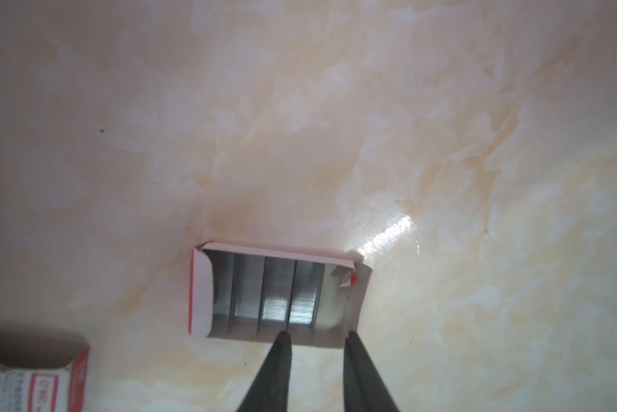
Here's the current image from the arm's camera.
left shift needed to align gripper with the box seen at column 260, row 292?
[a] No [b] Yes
b
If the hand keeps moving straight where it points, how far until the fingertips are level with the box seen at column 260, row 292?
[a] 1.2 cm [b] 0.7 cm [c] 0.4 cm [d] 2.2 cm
d
